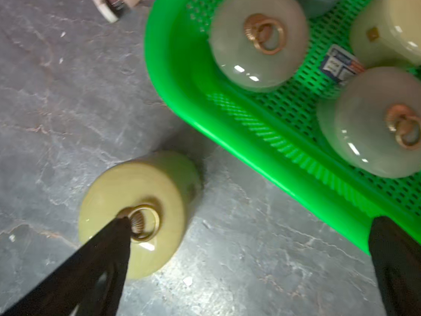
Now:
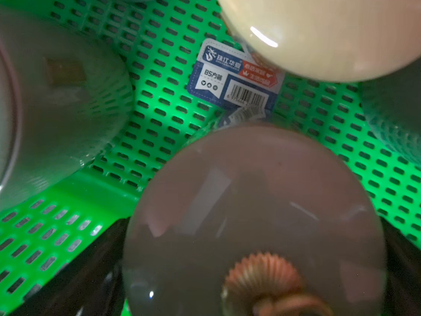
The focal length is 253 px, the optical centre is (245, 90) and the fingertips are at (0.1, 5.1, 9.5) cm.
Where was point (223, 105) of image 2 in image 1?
[336, 80]
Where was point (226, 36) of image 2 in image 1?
[345, 44]
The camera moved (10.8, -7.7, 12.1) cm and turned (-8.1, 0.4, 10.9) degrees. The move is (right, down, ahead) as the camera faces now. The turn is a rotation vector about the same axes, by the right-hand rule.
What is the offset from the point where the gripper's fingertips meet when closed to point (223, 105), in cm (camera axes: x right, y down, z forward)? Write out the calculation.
In image 1: (336, 80)
Lens distortion: small
With the camera's turn undone = (336, 80) rotated by (8.1, -0.4, -10.9) degrees = (329, 27)
Disparity in x = 329 - 223 = 106 px
Pixels from centre = 329 - 245 = 84 px
Depth = (focal length * move right - pixels from centre * move ahead) / disparity = (253 * 10.8 - 84 * 12.1) / 106 = (2732.4 - 1016.4) / 106 = 1716 / 106 = 16.2 cm
Right of the camera = (x - centre x) * depth / focal length = (223 - 245) * 16.2 / 253 = -1.4 cm
Down from the camera = (y - centre y) * depth / focal length = (105 - 90) * 16.2 / 253 = 1.0 cm
Offset = (right, down, depth) - fingertips = (-1.4, 1.0, 16.2) - (0.1, 5.1, 9.5) = (-1.5, -4.1, 6.7) cm
Between the fingers? no
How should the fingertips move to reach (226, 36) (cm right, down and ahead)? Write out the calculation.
In image 1: (345, 44)
Lens distortion: small
With the camera's turn undone = (345, 44) rotated by (8.1, -0.4, -10.9) degrees = (333, -13)
Disparity in x = 333 - 226 = 107 px
Pixels from centre = 333 - 245 = 88 px
Depth = (focal length * move right - pixels from centre * move ahead) / disparity = (253 * 10.8 - 88 * 12.1) / 107 = (2732.4 - 1064.8) / 107 = 1667.6 / 107 = 15.6 cm
Right of the camera ≈ -1.2 cm
Down from the camera ≈ -3.1 cm
Offset = (right, down, depth) - fingertips = (-1.2, -3.1, 15.6) - (0.1, 5.1, 9.5) = (-1.3, -8.2, 6.1) cm
Between the fingers? no
